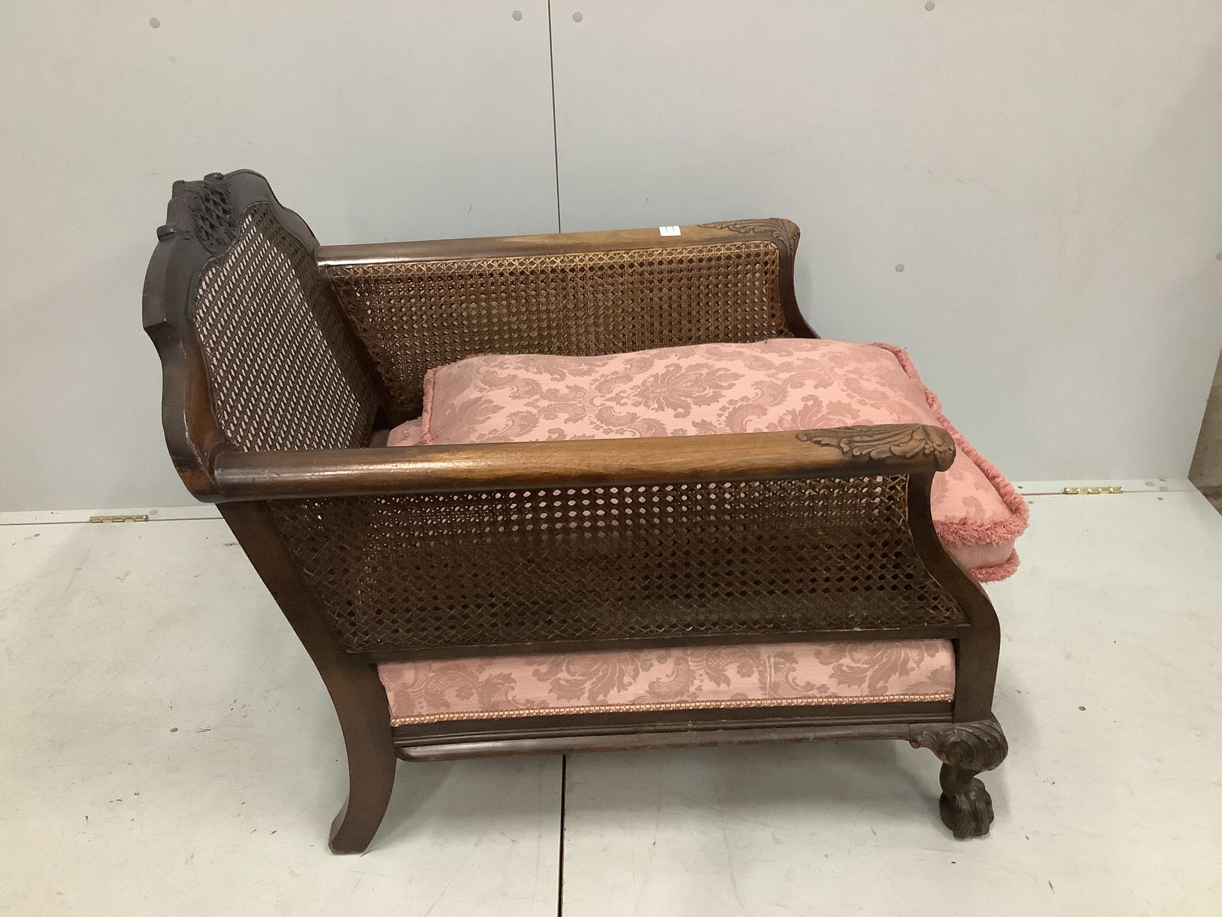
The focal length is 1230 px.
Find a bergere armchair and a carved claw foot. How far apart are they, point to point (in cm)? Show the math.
Bergere armchair: at (558, 514), depth ≈ 124.8 cm
Carved claw foot: at (963, 770), depth ≈ 135.2 cm
Offset in the image plane ≈ 52.7 cm
Depth offset = 135.2 − 124.8 = 10.4 cm
Total distance = √(offset in the image plane² + depth offset²) = √(52.7² + 10.4²) = 53.7 cm
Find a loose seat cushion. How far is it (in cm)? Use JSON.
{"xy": [725, 406], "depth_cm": 133.7}
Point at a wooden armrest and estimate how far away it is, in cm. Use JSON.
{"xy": [587, 461], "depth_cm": 111.0}
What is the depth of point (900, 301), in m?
1.797
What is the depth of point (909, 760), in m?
1.495
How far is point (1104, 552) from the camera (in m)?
1.817
